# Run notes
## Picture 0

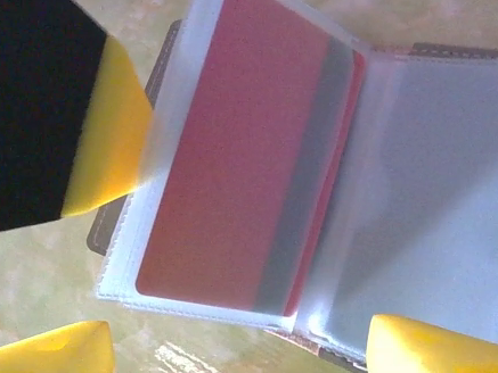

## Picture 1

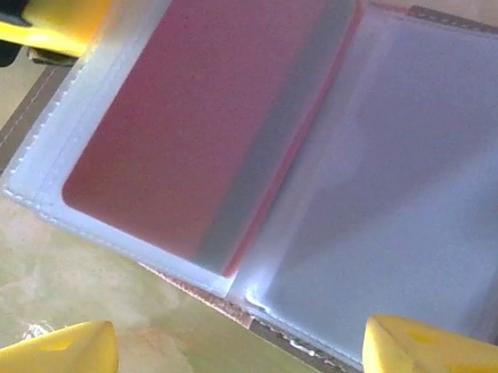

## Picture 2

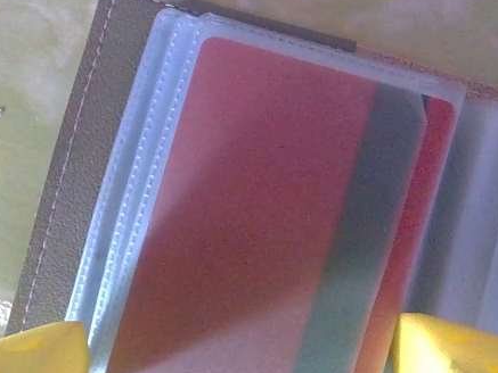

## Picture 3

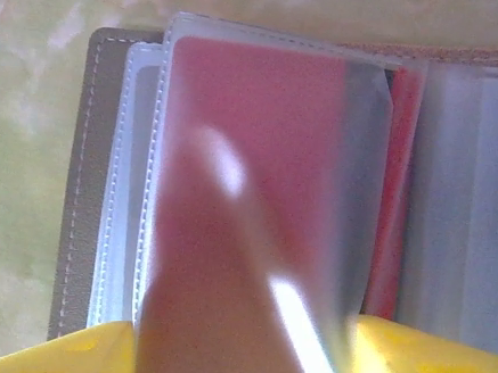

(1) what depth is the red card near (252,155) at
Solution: 9.8cm, roughly.
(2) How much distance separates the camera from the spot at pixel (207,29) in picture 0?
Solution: About 10.0cm.
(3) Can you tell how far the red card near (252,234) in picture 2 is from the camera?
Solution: 9.3cm from the camera.
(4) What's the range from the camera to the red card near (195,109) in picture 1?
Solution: It's roughly 8.8cm from the lens.
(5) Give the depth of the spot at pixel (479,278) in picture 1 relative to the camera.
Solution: Looks like 10.3cm.
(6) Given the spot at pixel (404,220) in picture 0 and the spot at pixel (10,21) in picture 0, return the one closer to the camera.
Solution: The closer one is the spot at pixel (10,21) in picture 0.
